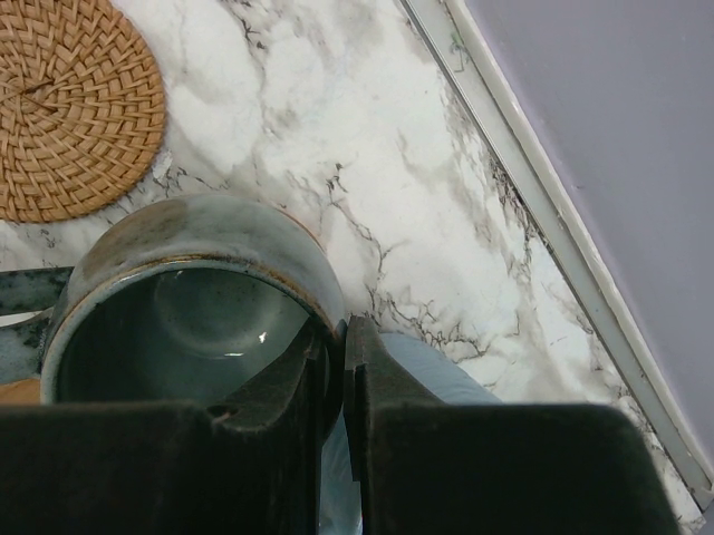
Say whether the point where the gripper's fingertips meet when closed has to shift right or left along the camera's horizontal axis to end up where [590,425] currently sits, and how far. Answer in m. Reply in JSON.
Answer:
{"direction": "right", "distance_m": 0.025}

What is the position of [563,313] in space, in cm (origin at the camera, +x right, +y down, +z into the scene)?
(13.9, 3.0, 29.6)

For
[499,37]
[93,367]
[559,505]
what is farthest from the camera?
[499,37]

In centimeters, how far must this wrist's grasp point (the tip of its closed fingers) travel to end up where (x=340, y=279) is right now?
8.5

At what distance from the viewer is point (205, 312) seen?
17.3cm

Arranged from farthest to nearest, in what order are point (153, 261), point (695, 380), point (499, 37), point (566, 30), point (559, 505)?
point (695, 380) → point (499, 37) → point (566, 30) → point (153, 261) → point (559, 505)

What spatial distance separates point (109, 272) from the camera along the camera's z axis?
105 mm

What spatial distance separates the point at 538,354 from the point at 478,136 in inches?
5.87

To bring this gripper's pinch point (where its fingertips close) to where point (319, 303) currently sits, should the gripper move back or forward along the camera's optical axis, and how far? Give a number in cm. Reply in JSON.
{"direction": "back", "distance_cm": 2.7}

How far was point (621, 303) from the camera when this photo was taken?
31.7 cm

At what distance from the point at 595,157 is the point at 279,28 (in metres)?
0.189

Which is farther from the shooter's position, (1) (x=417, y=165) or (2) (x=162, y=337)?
(1) (x=417, y=165)

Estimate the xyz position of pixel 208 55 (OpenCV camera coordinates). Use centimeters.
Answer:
(-6.8, -9.6, 19.5)

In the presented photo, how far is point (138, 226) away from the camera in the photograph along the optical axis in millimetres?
122

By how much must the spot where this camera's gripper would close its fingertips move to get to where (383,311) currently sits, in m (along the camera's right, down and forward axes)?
(0.020, 0.005, 0.097)

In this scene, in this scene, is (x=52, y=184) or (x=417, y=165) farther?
(x=417, y=165)

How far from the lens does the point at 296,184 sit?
0.218 metres

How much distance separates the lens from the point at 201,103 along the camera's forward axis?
0.646 ft

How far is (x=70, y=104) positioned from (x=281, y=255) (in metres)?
0.125

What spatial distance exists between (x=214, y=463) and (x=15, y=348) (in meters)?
0.109

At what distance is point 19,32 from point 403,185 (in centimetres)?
17.6

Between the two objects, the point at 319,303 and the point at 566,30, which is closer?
the point at 319,303

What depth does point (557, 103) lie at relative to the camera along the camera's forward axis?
9.79 inches

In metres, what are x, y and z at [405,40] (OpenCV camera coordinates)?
(0.024, -0.119, 0.228)

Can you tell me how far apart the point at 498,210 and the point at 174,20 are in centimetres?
19.4

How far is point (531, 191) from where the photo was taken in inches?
10.79

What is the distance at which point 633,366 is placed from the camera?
336 mm
